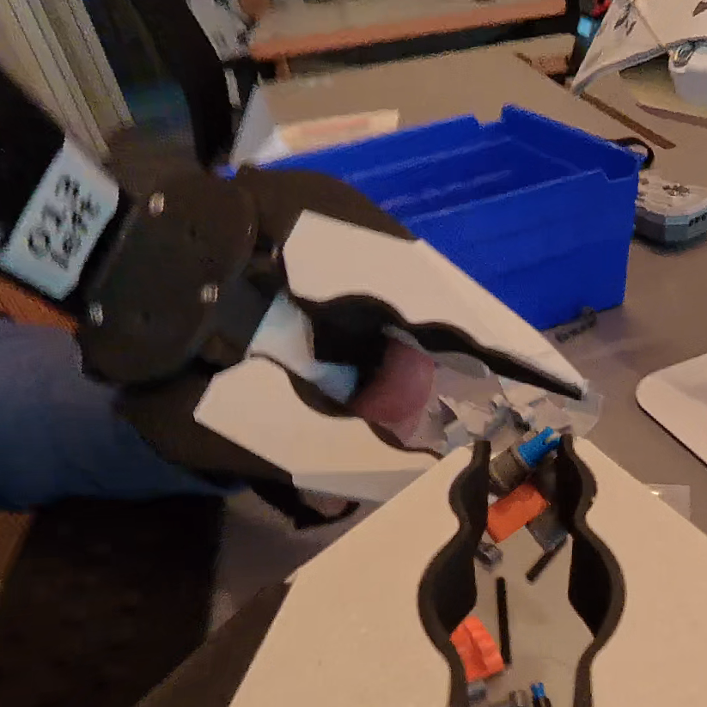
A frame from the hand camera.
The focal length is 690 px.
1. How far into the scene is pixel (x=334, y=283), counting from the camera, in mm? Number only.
217
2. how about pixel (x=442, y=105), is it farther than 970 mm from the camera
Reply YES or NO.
YES
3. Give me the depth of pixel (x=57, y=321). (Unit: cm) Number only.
74.8
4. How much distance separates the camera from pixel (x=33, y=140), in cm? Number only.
22.1
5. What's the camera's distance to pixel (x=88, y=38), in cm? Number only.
613.4
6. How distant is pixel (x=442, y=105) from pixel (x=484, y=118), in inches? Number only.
5.8
